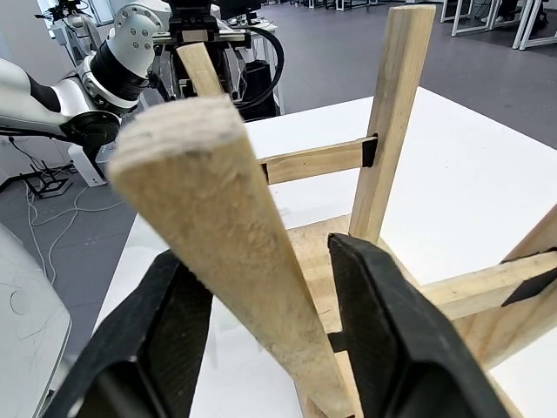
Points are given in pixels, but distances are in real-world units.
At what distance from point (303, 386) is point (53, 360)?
0.279 m

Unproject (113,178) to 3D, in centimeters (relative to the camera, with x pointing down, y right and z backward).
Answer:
(-0.9, -3.1, -5.0)

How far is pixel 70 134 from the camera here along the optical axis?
343 mm

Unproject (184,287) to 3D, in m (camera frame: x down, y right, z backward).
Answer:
(0.016, -0.024, -0.068)

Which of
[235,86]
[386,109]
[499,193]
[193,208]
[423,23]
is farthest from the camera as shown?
[499,193]

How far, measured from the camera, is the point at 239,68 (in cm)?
27.1

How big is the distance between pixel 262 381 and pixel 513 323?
0.635ft

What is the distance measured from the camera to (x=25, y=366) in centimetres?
22.9

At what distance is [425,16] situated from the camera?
0.489 feet

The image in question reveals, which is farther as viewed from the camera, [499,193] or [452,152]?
[452,152]

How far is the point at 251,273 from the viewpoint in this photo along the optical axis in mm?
67

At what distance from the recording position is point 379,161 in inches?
8.34

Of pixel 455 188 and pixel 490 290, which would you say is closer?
pixel 490 290

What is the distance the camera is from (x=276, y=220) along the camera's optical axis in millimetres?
61

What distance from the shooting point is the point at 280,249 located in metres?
0.065

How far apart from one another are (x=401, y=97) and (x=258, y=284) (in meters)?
0.175

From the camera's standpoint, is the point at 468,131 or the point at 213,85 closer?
the point at 213,85

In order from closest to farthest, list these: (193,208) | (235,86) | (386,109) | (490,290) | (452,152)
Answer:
(193,208), (490,290), (386,109), (235,86), (452,152)

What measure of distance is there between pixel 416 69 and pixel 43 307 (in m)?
0.389

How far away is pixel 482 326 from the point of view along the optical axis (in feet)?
0.520

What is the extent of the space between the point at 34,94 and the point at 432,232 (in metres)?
0.514

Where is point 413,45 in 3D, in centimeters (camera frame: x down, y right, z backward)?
(-10.7, 8.2, -15.8)
